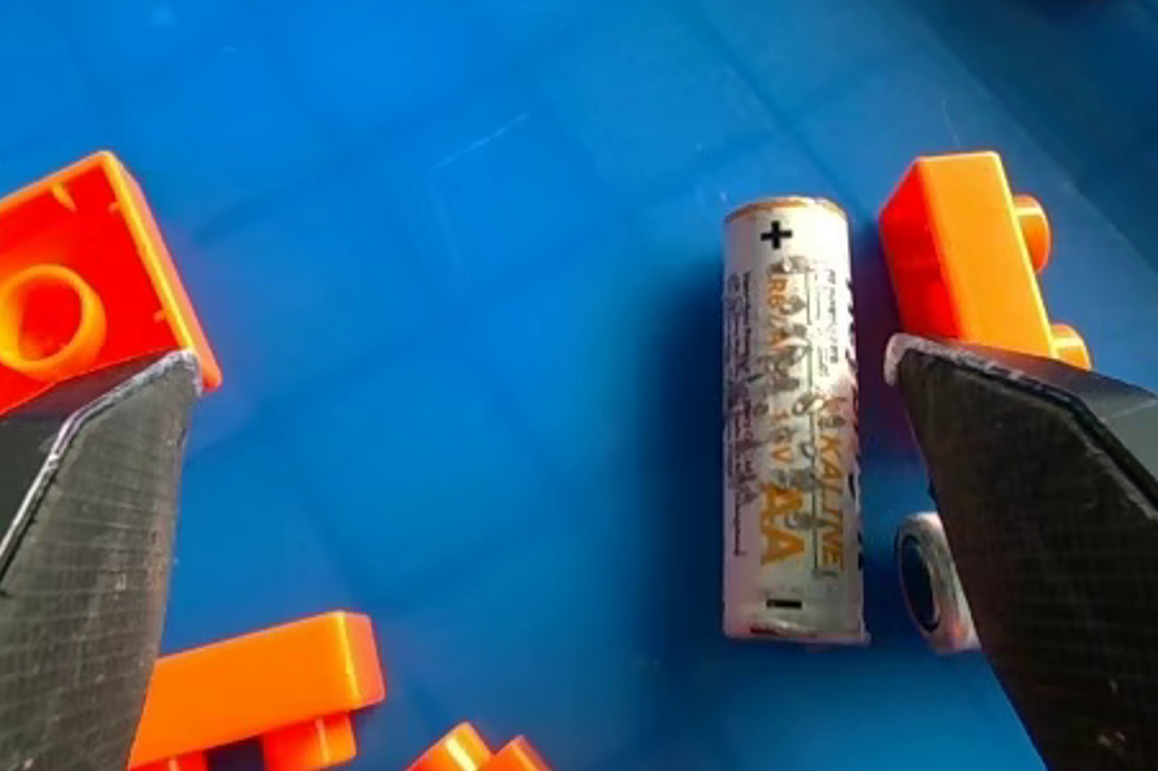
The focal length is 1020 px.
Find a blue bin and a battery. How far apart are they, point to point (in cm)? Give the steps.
Blue bin: pixel (444, 8), depth ≈ 14.2 cm
Battery: pixel (790, 316), depth ≈ 10.9 cm
Gap in the image plane ≈ 5.7 cm
Depth gap = 14.2 - 10.9 = 3.3 cm
Distance = sqrt(gap in the image plane^2 + depth gap^2) = sqrt(5.7^2 + 3.3^2) = 6.6 cm
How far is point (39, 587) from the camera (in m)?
0.065
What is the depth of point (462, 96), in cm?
13.6
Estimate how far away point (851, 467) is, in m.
0.104
